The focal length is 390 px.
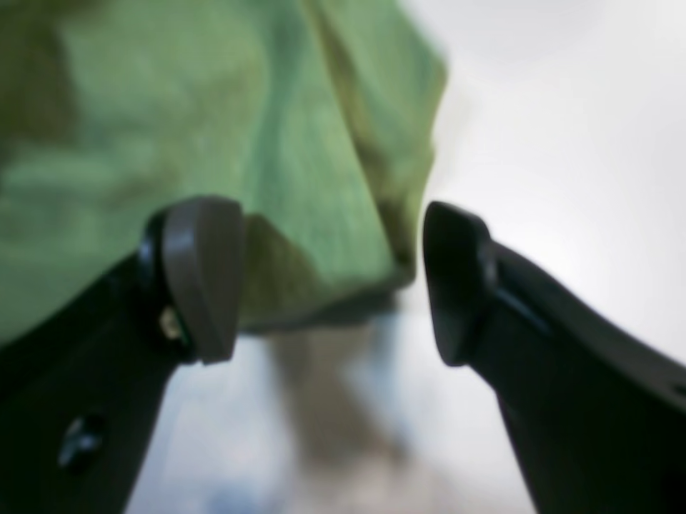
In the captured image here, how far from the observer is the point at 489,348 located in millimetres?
80

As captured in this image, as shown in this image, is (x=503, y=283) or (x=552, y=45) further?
(x=552, y=45)

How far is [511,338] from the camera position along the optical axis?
0.241 ft

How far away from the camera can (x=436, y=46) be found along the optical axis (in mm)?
130

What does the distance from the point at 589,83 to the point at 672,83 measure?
29mm

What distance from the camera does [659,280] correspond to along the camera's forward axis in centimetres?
12.9

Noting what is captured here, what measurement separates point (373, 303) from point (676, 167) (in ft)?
0.362

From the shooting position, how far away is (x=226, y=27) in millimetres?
130

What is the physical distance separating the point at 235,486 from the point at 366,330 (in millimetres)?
63

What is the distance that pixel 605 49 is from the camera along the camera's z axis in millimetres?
133

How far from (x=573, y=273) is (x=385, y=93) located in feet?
0.275

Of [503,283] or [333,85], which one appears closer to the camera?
[503,283]

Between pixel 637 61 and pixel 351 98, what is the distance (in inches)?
3.83

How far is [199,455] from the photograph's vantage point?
12.0 centimetres

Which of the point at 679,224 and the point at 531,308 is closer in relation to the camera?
the point at 531,308

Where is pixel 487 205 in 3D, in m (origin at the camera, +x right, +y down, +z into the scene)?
(0.046, -0.017, 0.127)

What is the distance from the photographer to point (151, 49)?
0.125m

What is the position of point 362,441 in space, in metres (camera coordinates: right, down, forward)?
(0.006, 0.059, 0.124)

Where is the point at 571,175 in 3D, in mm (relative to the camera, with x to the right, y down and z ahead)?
(74, -26, 129)

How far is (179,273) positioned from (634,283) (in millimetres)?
136

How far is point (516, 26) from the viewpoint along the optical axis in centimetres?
13.2
